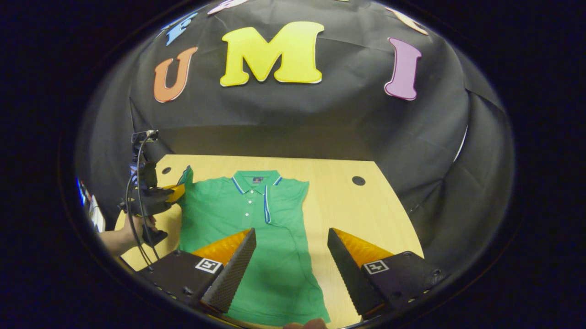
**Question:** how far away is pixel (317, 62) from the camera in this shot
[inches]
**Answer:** Approx. 13.3 in.

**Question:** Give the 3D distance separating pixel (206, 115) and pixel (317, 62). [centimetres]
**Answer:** Approx. 44.7 cm.

